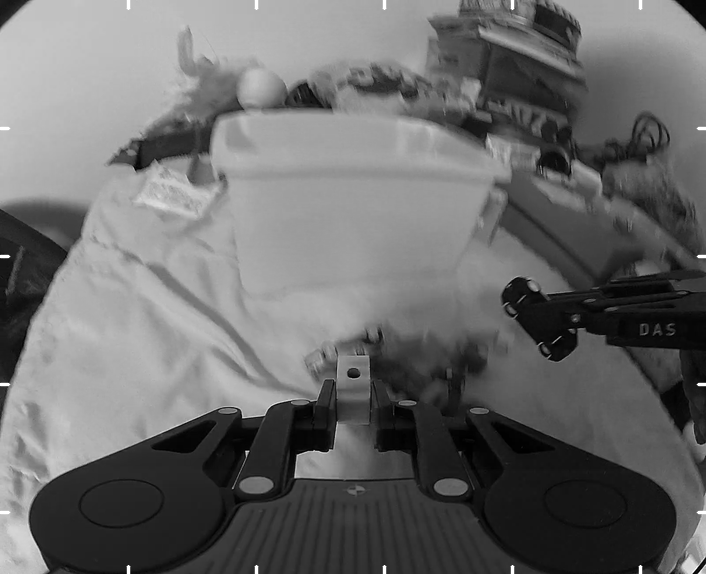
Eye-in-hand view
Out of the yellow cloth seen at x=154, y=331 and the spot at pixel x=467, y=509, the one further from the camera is the yellow cloth seen at x=154, y=331.
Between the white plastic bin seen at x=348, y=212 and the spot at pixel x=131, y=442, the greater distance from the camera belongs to the white plastic bin seen at x=348, y=212.
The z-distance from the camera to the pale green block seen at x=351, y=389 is 5.2 inches.
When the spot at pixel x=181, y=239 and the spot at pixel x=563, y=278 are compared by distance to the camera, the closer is the spot at pixel x=181, y=239.
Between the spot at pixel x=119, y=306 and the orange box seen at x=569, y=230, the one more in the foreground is the spot at pixel x=119, y=306.
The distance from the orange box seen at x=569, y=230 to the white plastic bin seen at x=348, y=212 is 12.6 inches.
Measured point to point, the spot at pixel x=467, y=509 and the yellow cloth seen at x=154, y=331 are 10.3 inches apart.
